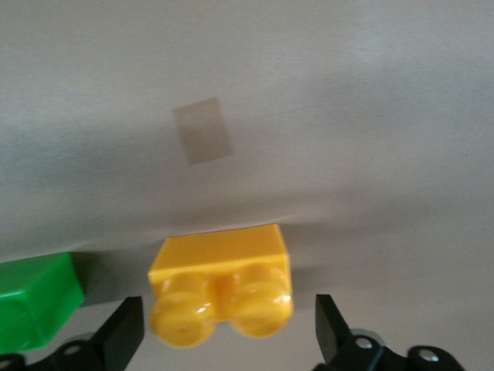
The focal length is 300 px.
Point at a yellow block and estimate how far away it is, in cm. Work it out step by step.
Position in the image: (224, 290)
Endpoints: (154, 295), (291, 278)
Span in the image = √((291 − 154)² + (295 − 278)²) = 138 px
True span ≈ 6.1 cm
Depth = focal length × true span / span in the image = 300 × 6.1 / 138 = 13.3 cm
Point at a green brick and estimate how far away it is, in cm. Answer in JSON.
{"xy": [35, 310], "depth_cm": 13.3}
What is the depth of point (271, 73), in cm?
14.7
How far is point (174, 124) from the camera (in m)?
0.150
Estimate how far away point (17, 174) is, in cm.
15.1
